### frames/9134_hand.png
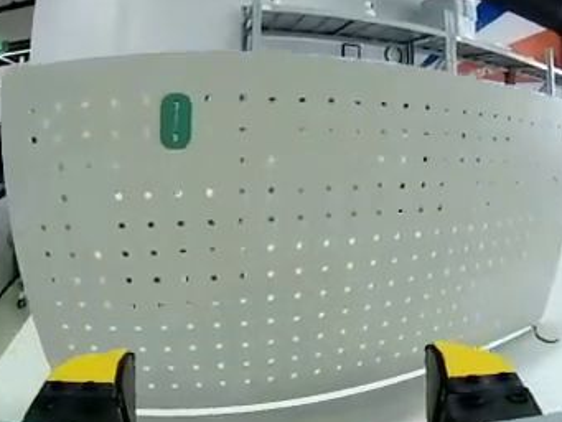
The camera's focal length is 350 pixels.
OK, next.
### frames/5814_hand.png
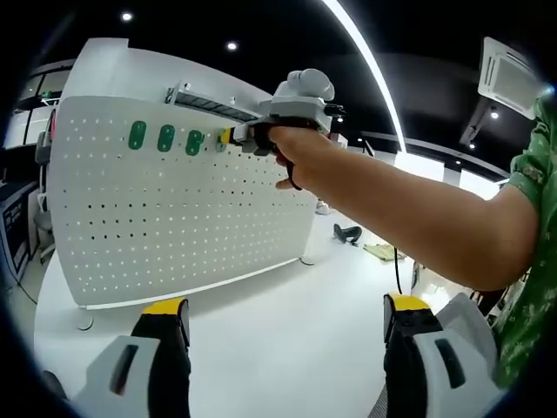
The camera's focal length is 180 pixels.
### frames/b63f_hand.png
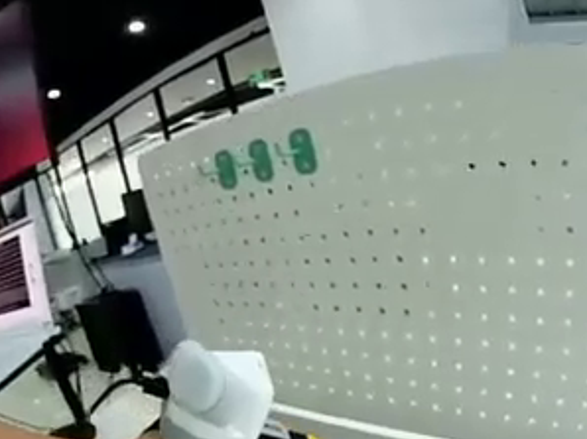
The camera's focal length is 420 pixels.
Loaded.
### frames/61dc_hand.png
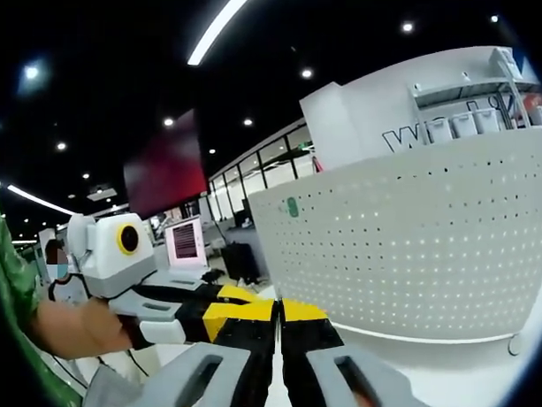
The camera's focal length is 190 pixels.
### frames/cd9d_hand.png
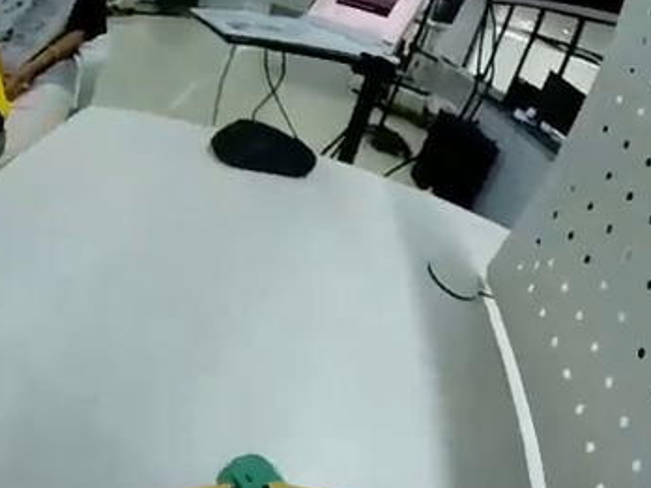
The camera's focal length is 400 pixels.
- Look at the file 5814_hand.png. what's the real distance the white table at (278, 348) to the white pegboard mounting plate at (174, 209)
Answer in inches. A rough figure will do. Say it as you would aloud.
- twelve inches
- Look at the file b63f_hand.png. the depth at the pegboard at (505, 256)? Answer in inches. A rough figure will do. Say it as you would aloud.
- twelve inches
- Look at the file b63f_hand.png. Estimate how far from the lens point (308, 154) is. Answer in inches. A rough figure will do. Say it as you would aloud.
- sixteen inches
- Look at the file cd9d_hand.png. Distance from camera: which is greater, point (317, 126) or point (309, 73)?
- point (309, 73)
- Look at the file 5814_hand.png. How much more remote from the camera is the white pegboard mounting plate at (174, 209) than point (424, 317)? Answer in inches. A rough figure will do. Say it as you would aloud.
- nine inches
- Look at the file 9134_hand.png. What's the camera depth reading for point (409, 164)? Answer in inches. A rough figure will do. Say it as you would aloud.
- thirteen inches
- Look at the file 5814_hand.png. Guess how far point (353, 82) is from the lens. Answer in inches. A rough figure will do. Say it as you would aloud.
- ninety-eight inches
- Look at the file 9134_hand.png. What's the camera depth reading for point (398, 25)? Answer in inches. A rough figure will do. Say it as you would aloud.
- eighty-six inches
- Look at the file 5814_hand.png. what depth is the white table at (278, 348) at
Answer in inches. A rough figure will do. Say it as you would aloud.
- ten inches
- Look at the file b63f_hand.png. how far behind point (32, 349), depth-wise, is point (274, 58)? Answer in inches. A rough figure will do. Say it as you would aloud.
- one hundred twenty-two inches
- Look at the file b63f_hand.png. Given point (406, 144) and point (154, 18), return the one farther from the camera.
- point (154, 18)
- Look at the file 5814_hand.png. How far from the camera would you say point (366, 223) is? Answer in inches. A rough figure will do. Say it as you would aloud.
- six inches
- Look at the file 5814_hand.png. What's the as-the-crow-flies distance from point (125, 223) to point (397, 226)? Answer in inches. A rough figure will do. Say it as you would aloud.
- fourteen inches
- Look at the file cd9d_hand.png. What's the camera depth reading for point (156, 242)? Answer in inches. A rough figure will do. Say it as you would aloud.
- nine inches
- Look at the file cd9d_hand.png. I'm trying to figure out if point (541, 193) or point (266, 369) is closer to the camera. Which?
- point (266, 369)
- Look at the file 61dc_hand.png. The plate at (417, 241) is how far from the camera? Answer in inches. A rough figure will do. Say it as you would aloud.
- nine inches
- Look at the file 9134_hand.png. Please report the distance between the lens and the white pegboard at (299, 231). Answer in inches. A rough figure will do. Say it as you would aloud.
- twelve inches
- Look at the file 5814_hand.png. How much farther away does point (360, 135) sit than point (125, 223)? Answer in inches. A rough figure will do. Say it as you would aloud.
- one hundred eighty-six inches
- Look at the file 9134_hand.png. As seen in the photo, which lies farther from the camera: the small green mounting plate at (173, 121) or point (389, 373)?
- point (389, 373)
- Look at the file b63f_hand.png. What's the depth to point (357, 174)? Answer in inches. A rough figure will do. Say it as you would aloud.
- fifteen inches
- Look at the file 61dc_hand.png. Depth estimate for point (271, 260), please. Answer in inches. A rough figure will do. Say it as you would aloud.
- twenty inches
